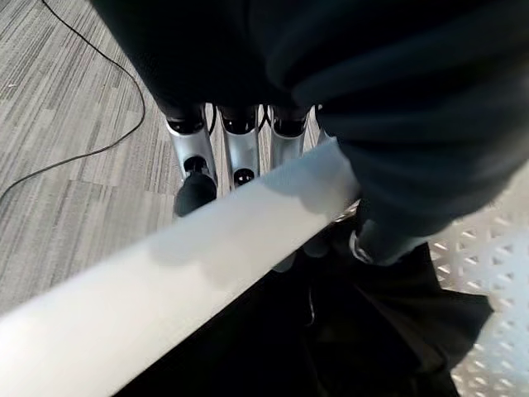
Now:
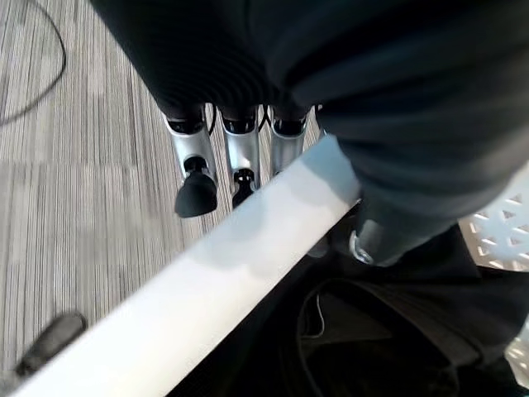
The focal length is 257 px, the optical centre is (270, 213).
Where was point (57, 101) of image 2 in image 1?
[133, 142]
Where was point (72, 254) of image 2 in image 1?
hidden
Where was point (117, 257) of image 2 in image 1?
hidden
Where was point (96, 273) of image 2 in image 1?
hidden
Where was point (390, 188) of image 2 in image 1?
on the gripper
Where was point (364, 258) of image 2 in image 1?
on the gripper
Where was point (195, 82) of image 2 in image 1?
on the gripper
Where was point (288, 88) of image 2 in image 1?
on the gripper
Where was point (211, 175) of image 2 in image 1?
on the gripper
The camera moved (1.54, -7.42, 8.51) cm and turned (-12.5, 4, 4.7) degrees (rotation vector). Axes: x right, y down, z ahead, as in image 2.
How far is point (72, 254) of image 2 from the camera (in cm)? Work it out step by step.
Match in image 1: hidden, so can't triangulate
Estimated depth ~ 55.5 cm
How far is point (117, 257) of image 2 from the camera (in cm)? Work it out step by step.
Match in image 1: hidden, so can't triangulate
Estimated depth ~ 58.3 cm
